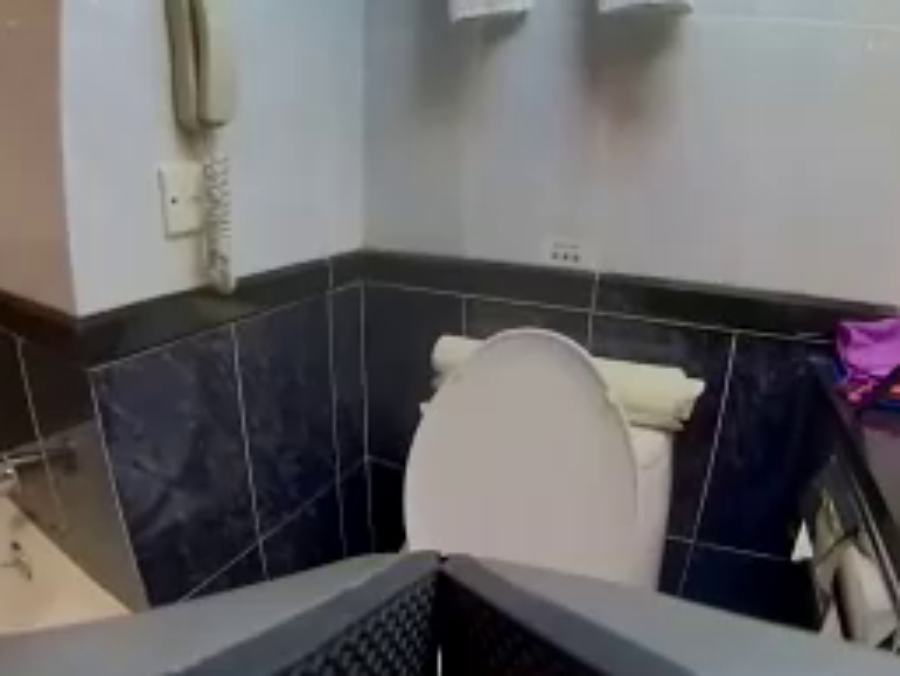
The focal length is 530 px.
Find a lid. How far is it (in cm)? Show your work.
Pixel: (523, 471)
Endpoints: (420, 432), (631, 462)
Size in pixels = √((631 - 420)² + (462 - 432)²) = 213 px
Actual size ≈ 31.0 cm
Depth = focal length × actual size / size in pixels = 530 × 31.0 / 213 = 77.1 cm
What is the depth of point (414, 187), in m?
0.965
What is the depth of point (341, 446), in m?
1.062
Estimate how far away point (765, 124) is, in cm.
68.3
